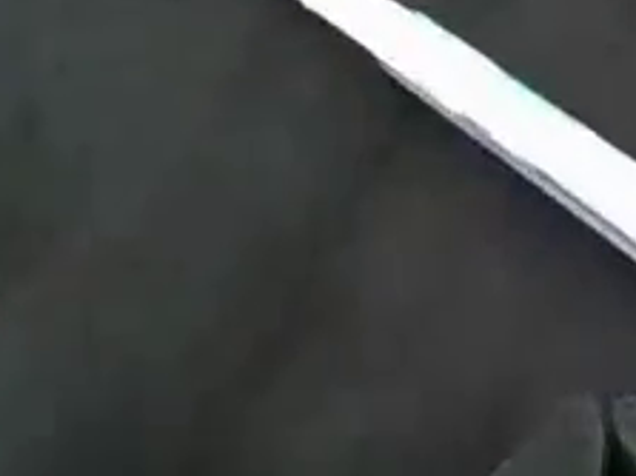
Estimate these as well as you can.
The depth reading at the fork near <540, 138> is 113 mm.
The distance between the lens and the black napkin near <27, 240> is 103 mm.
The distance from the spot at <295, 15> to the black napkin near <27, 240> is 38 mm.
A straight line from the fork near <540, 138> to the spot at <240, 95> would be 36 mm long.
